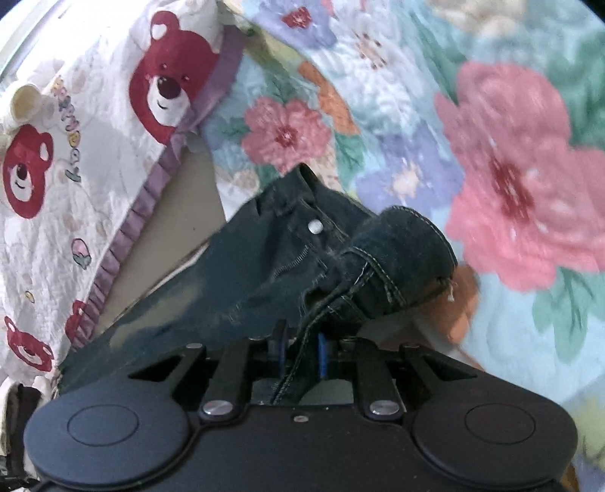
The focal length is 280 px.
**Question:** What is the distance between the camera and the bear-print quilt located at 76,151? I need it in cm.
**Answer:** It's 42.1 centimetres away.

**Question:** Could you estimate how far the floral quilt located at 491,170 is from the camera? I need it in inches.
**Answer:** Looks like 5.9 inches.

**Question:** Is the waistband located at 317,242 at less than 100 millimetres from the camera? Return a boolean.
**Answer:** False

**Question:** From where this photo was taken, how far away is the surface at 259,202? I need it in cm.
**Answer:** Roughly 45.4 centimetres from the viewpoint.

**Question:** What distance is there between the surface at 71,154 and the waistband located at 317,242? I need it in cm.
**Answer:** Somewhere around 56.6 centimetres.

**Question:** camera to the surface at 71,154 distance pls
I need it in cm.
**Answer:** It's about 42.1 centimetres away.

